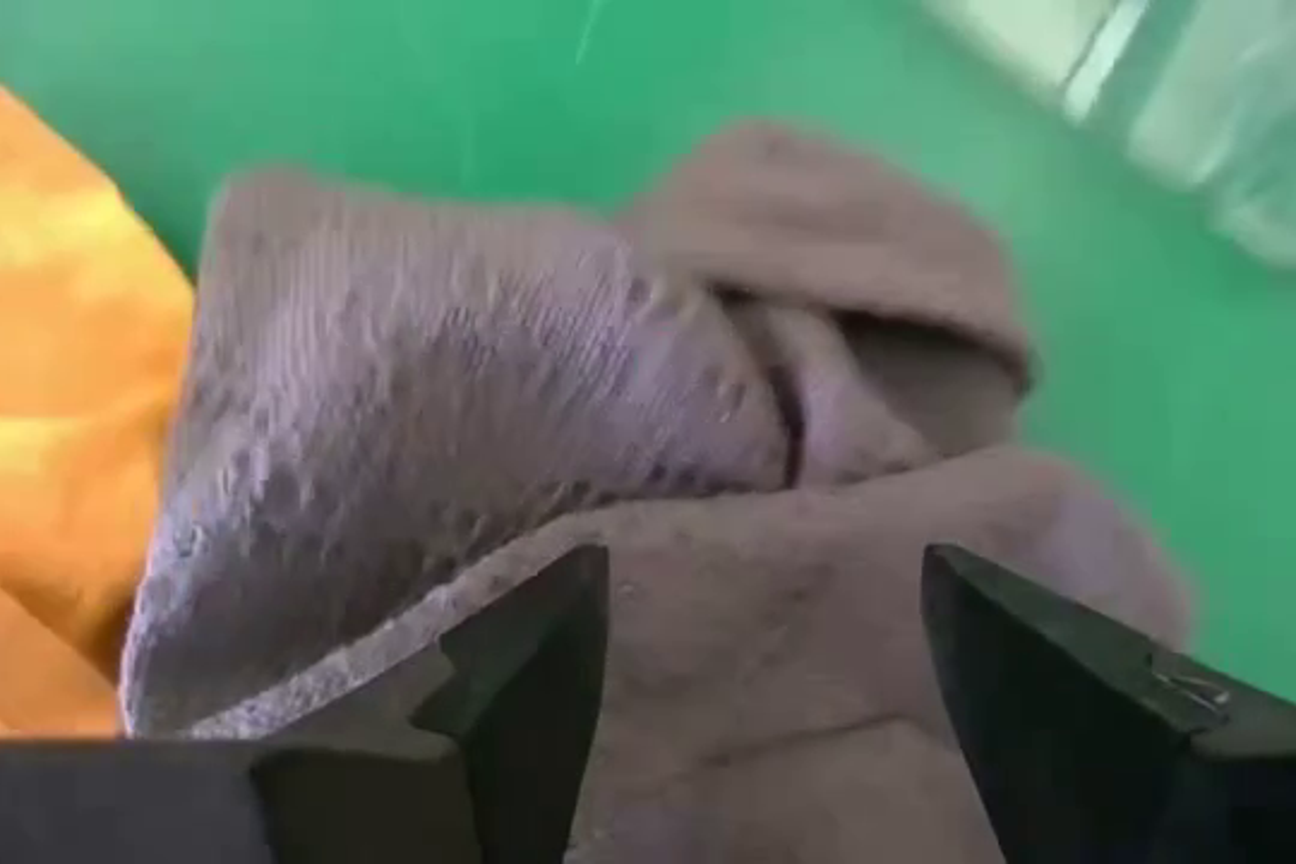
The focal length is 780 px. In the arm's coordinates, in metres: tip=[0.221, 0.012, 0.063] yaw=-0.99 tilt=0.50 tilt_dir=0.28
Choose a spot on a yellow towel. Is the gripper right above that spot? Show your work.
Yellow towel: pixel (54, 284)
Where the gripper would land: (740, 570)
Gap right in the image ≈ -0.133 m
Gap up in the image ≈ 0.058 m
Image right, in the arm's axes = (cos(yaw), sin(yaw)) = (cos(-0.99), sin(-0.99)) = (0.549, -0.836)
Image up, in the arm's axes = (-sin(yaw), cos(yaw)) = (0.836, 0.549)
Move = gap right * image right + gap up * image up = -0.133 * (0.549, -0.836) + 0.058 * (0.836, 0.549) = (-0.025, 0.143) m
Goal = tip + move = (0.221, 0.012) + (-0.025, 0.143) = (0.196, 0.155) m
Length of the move = sqrt((-0.025)^2 + 0.143^2) = 0.145 m
Lined up (within 0.02 m)? 0.145 >= 0.02, so no
